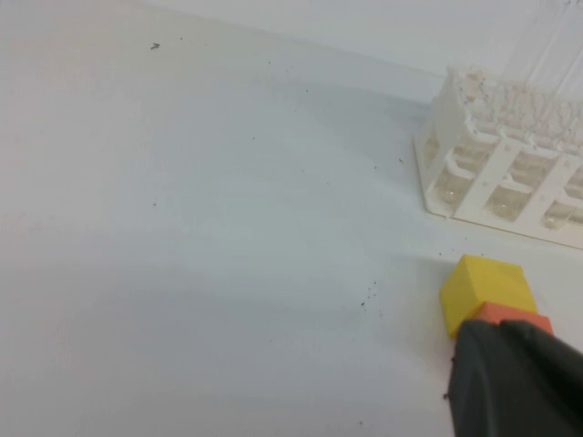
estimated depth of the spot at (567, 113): 42.4 centimeters
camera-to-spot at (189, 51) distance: 48.6 centimeters
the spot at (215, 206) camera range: 32.3 centimeters
